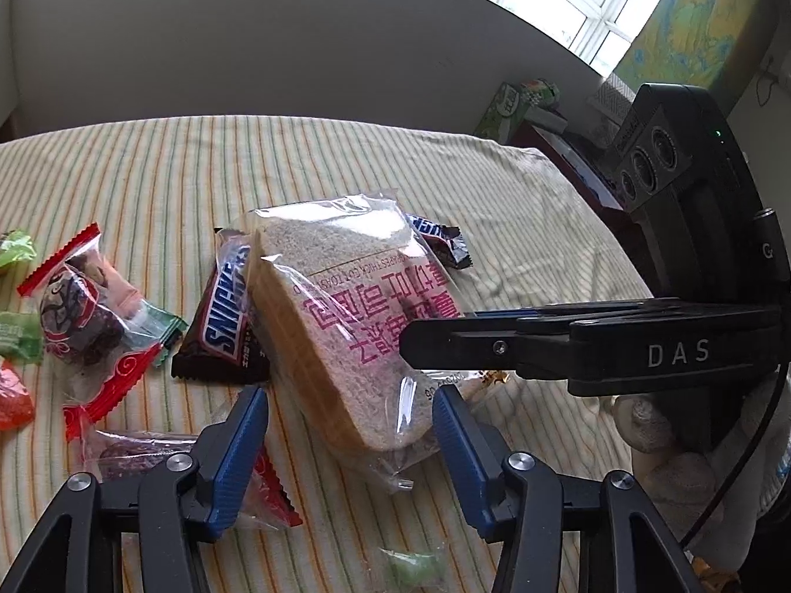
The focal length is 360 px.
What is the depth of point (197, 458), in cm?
7.8
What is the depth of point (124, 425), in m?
0.117
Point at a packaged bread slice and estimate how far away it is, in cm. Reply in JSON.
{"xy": [339, 273], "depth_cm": 13.5}
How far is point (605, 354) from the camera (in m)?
0.070
